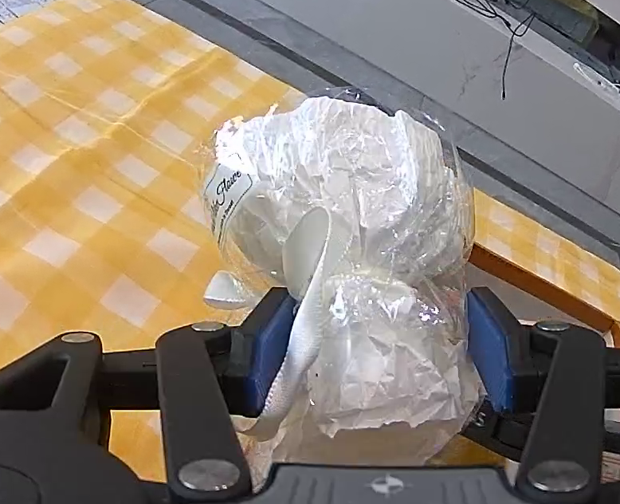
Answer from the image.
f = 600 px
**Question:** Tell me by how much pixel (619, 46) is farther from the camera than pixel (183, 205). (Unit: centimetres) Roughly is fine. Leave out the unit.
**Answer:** 124

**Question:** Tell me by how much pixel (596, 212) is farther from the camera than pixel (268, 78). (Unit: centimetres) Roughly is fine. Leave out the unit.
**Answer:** 110

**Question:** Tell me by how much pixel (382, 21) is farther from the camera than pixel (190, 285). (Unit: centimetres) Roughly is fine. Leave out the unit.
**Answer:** 124

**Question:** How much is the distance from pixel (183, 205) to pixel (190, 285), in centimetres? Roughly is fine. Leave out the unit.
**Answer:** 8

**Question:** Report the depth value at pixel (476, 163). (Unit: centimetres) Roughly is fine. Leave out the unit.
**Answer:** 159

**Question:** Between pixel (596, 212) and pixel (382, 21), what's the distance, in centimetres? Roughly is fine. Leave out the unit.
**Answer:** 89

